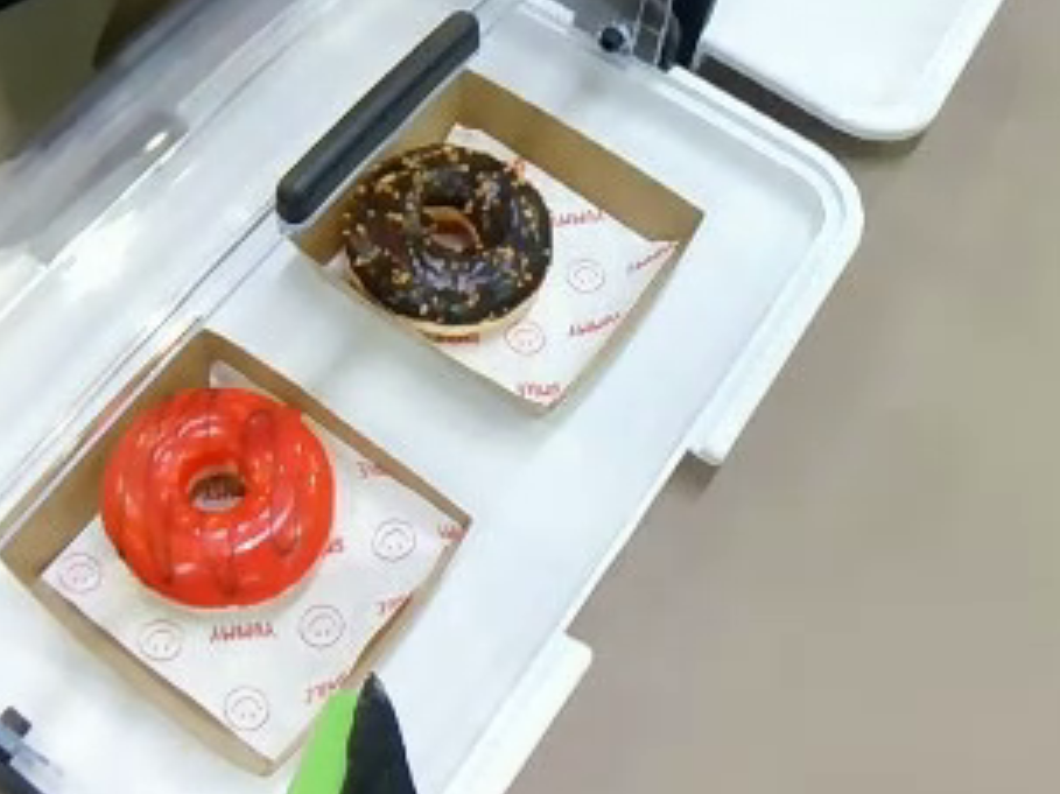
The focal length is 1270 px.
how wide the chocolate donut at pixel (446, 236) is? Round it.
9cm
depth check: the red glazed donut at pixel (222, 480) vs the chocolate donut at pixel (446, 236), which is farther
the chocolate donut
how far away is the chocolate donut at pixel (446, 236) from the red glazed donut at pixel (222, 480)
Round it.
15cm
